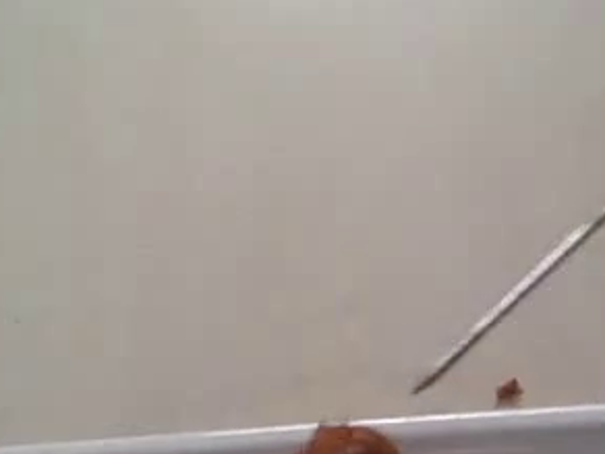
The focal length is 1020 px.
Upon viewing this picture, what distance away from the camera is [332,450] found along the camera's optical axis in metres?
0.114

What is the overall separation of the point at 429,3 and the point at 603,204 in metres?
0.103

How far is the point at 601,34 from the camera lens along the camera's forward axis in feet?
1.226

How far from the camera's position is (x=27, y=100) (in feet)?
1.259

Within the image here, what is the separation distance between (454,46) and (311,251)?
0.097 meters

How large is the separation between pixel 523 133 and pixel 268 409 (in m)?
0.132

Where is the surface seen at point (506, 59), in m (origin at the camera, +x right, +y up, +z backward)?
(0.074, 0.061, -0.373)

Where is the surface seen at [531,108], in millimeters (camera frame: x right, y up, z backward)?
(81, 42, -363)

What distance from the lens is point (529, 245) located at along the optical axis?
34.0 centimetres

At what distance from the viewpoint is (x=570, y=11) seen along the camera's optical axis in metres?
0.379

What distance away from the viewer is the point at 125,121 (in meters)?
0.376

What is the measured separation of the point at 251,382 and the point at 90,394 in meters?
0.053

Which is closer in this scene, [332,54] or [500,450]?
[500,450]

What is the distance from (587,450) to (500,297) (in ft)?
0.187

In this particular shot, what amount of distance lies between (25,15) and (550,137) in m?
0.204

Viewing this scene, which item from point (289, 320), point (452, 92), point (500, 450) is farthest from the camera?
point (452, 92)

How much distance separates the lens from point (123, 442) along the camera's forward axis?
12.32 inches

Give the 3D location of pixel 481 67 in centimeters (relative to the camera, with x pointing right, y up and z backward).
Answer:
(6.5, 5.8, -37.3)

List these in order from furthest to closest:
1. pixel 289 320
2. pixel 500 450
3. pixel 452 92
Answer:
pixel 452 92
pixel 289 320
pixel 500 450

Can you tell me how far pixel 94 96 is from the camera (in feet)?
1.254

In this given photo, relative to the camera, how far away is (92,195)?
364 millimetres

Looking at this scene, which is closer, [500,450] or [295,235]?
[500,450]

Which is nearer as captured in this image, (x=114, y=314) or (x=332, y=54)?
(x=114, y=314)
